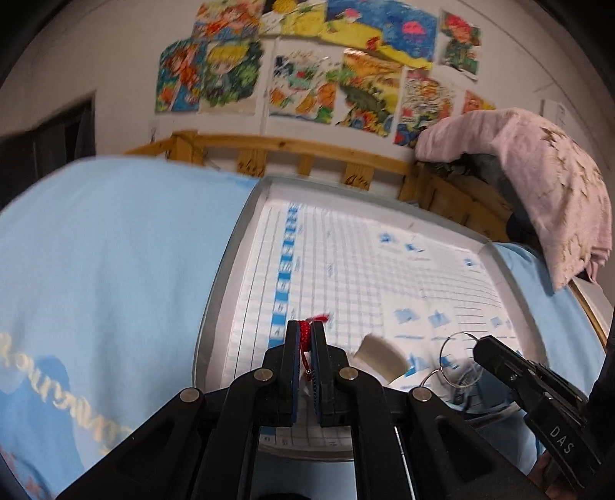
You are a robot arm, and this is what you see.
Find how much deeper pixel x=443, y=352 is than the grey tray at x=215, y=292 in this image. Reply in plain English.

Pixel x=443, y=352 is more remote from the camera than the grey tray at x=215, y=292 by 1.1 in.

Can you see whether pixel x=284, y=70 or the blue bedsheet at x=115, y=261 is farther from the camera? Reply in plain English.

When pixel x=284, y=70 and the blue bedsheet at x=115, y=261 are compared by camera distance, the farther is pixel x=284, y=70.

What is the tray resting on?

A light blue sheet

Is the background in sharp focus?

No, the background looks a little soft and blurry.

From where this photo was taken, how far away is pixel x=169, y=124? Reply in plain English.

Looking through the camera, pixel x=169, y=124 is about 31.4 in away.

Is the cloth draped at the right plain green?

No, the draped cloth is pink with a pattern on it.

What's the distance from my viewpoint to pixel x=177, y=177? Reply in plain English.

Relative to the camera, pixel x=177, y=177 sits at a depth of 8.3 in.

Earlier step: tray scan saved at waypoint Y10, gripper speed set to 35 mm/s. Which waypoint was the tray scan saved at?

The tray scan was saved at waypoint Y10.

